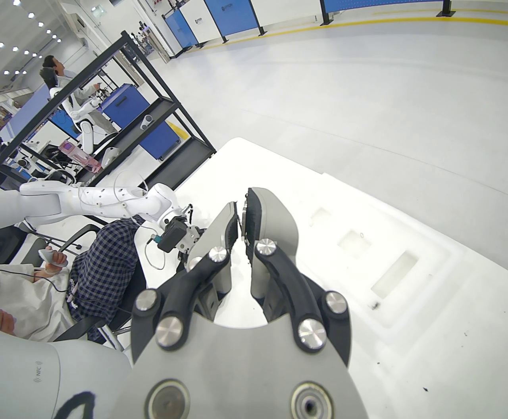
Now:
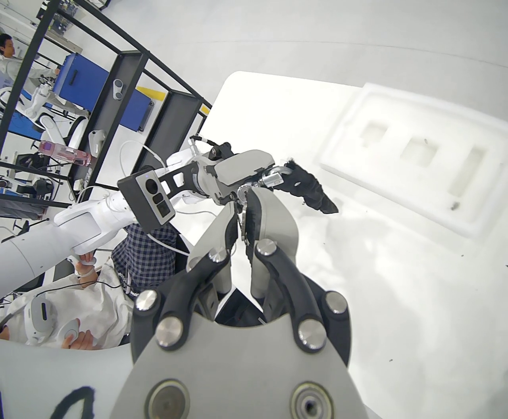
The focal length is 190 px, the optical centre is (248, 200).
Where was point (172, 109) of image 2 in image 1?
[187, 151]
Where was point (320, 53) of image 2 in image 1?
[325, 141]
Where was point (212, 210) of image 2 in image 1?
hidden
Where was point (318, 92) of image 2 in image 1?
[291, 171]
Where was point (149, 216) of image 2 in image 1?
moved
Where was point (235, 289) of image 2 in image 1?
hidden
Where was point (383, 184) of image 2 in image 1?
[315, 265]
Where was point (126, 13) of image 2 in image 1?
[188, 69]
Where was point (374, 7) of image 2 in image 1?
[379, 116]
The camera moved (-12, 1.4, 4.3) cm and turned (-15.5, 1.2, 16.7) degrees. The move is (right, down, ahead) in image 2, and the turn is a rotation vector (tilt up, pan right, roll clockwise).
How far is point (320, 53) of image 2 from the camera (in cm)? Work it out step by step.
Match in image 1: (325, 141)
Lens distortion: too large to triangulate
Estimated depth ~ 116.1 cm
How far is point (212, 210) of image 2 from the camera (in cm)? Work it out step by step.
Match in image 1: hidden, so can't triangulate
Estimated depth ~ 61.3 cm
